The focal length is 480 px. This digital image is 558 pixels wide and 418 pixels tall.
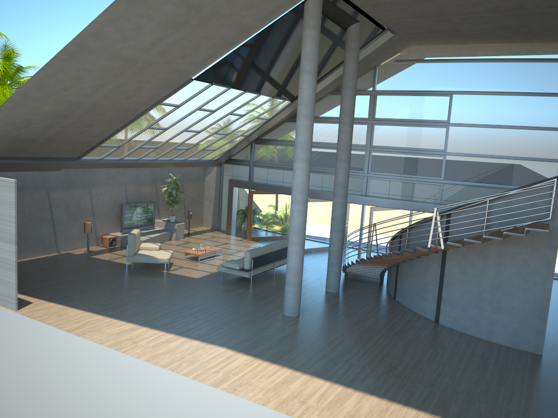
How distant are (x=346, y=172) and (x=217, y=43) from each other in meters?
4.52

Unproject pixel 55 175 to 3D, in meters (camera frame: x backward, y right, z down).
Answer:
(-14.74, -6.80, -1.02)

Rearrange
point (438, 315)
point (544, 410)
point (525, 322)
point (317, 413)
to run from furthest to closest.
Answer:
point (438, 315) → point (525, 322) → point (544, 410) → point (317, 413)

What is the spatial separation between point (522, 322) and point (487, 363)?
1347mm

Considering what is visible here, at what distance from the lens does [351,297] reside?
12.6 meters

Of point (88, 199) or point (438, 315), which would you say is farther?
point (88, 199)

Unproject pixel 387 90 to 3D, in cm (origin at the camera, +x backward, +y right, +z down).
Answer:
(-1568, 352, -383)

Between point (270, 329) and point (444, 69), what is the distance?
32.4ft

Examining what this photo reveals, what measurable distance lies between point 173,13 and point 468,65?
31.5ft

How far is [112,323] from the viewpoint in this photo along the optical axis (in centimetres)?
984

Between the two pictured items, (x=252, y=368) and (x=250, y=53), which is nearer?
(x=252, y=368)

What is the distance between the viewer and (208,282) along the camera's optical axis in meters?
13.1

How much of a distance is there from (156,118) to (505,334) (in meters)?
9.98

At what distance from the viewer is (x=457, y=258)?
34.7ft

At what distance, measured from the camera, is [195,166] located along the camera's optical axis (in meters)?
19.0

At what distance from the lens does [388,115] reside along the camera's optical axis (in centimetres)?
1579

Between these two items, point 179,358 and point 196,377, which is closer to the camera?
point 196,377

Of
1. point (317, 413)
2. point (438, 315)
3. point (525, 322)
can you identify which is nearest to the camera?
point (317, 413)

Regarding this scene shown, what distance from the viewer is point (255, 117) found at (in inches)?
638

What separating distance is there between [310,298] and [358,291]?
1.64m

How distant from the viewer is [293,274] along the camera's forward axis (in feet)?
35.3

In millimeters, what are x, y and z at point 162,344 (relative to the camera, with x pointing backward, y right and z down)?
(-8984, -2167, 2517)

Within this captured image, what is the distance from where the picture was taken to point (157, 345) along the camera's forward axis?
8.92m
